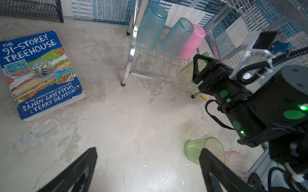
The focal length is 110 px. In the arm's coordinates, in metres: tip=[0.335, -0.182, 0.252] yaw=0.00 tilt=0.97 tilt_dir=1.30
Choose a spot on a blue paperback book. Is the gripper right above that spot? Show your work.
Blue paperback book: at (40, 73)
Spot straight below the gripper: (115, 151)
Gap right in the image ≈ -0.203 m
Gap up in the image ≈ 0.164 m
Image right, in the arm's axes = (cos(yaw), sin(yaw)) = (cos(0.00), sin(0.00)) = (1.000, 0.000)
Image up, in the arm's axes = (-sin(yaw), cos(yaw)) = (0.000, 1.000)
Move = gap right × image right + gap up × image up = -0.203 × (1.000, 0.000) + 0.164 × (0.000, 1.000) = (-0.203, 0.164) m
Target = tip + move = (0.335, -0.182) + (-0.203, 0.164) = (0.132, -0.018) m
Length of the move = √((-0.203)² + 0.164²) = 0.261 m
Lined up (within 0.02 m)? 0.261 ≥ 0.02, so no
